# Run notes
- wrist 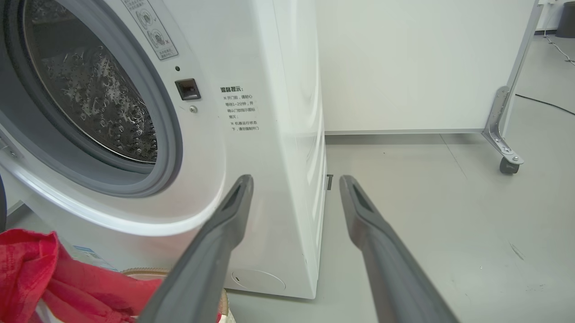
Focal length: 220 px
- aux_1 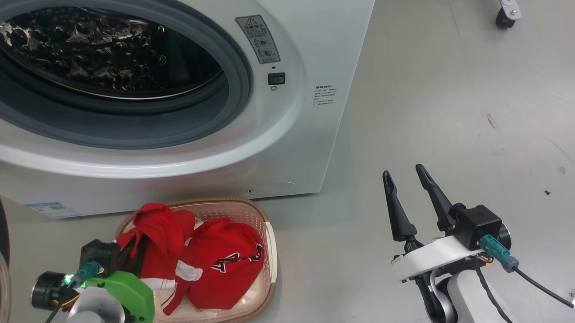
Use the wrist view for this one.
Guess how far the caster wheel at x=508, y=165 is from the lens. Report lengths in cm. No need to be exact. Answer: About 70 centimeters.
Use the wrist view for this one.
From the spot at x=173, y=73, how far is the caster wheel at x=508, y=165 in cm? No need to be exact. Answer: About 97 centimeters.
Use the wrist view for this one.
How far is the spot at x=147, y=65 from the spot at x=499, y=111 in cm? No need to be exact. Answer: About 104 centimeters.
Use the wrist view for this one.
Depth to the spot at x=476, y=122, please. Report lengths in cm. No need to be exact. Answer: About 81 centimeters.
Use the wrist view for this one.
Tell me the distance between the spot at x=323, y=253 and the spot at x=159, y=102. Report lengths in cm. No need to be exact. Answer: About 52 centimeters.
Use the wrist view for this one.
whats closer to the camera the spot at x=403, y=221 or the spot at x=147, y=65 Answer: The spot at x=147, y=65.
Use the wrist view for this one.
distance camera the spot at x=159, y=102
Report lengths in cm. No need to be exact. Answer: About 26 centimeters.
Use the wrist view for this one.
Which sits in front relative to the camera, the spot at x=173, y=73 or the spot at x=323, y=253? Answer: The spot at x=173, y=73.
